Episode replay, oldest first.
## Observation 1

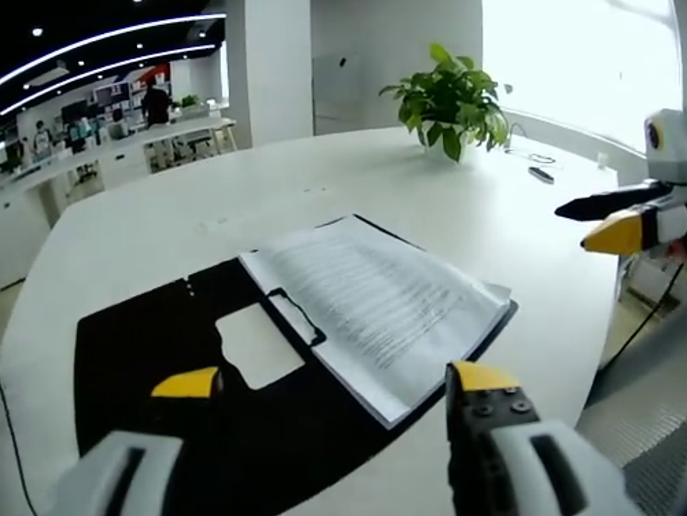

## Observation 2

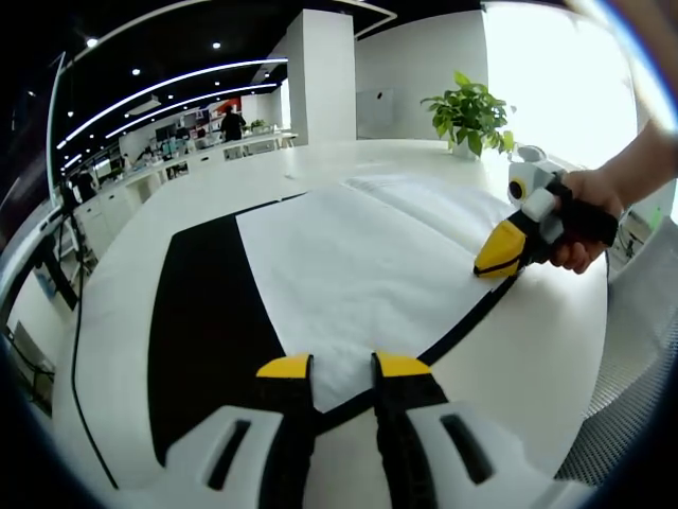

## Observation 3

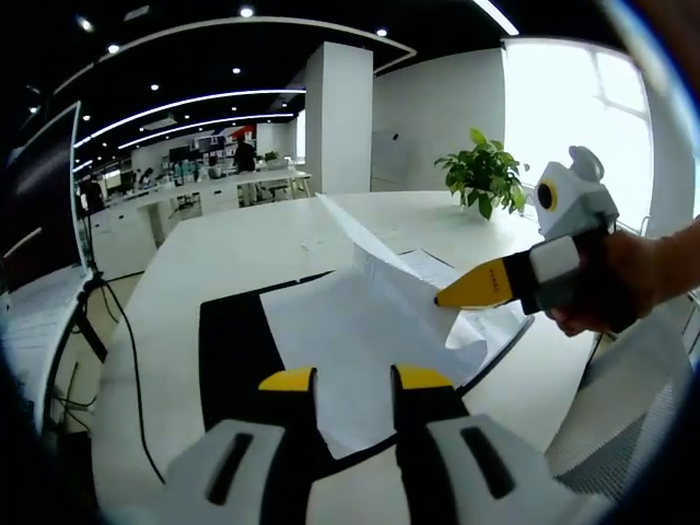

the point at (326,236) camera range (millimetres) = 617
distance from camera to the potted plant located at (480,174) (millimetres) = 738
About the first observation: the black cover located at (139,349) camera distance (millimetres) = 253
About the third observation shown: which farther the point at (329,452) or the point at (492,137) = point at (492,137)
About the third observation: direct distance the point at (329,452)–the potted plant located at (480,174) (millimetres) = 928
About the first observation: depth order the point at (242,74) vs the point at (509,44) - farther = point at (242,74)
